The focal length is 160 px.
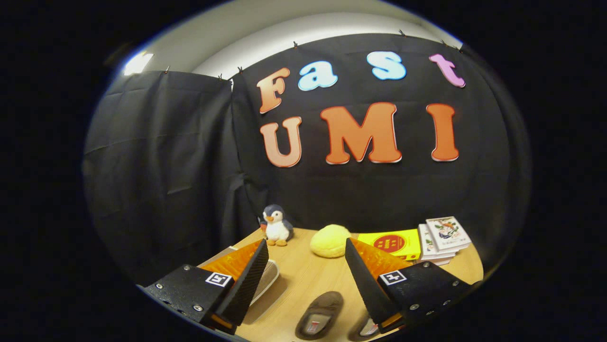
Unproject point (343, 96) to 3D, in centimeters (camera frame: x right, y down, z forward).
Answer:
(16.9, -45.4, 65.2)

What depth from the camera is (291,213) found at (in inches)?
38.87

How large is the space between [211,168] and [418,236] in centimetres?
122.7

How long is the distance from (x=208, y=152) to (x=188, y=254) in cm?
80.6

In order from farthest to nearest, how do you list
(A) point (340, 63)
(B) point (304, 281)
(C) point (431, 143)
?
(A) point (340, 63), (C) point (431, 143), (B) point (304, 281)

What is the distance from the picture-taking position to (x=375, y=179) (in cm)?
67.6

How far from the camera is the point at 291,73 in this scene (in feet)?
2.473

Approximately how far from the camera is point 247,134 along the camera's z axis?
1.039 meters

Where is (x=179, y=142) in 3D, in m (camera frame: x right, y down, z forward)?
(-0.806, -0.253, 0.706)

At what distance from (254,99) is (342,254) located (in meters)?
1.177

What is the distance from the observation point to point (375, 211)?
701mm

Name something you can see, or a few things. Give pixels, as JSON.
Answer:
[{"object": "box", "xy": [265, 280]}]

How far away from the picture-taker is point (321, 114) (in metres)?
0.729

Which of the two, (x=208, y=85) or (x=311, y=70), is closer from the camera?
(x=311, y=70)

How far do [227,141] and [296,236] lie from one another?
0.889 m

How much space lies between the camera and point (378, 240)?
0.506 meters

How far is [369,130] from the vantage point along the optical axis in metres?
0.634
